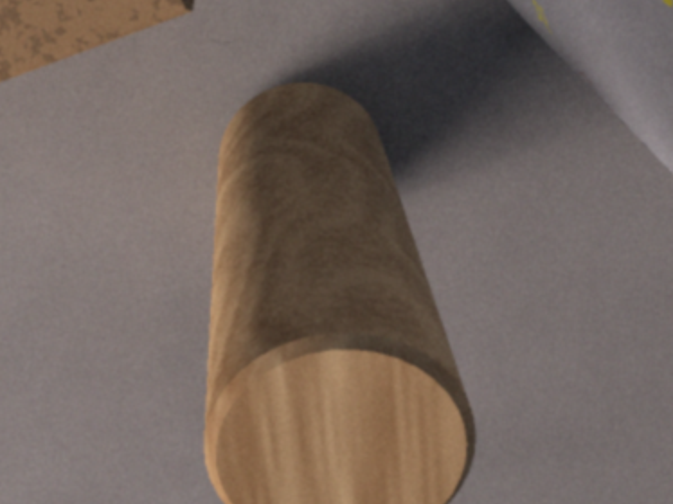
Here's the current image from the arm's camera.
> Which has the larger depth value, the cylinder @ x=324, y=335 or the spot at pixel x=13, y=213?
spot at pixel x=13, y=213
> Which has the larger depth value, the spot at pixel x=537, y=427 or the spot at pixel x=376, y=180?
spot at pixel x=537, y=427
> Estimate how far from the lens the spot at pixel x=391, y=161 is. (Unit: inches) Number only.
7.5
> the depth at the spot at pixel x=184, y=49 in inches? Number only.
7.0
> What's the camera depth reading for the spot at pixel x=116, y=49 in inches? Number only.
7.0
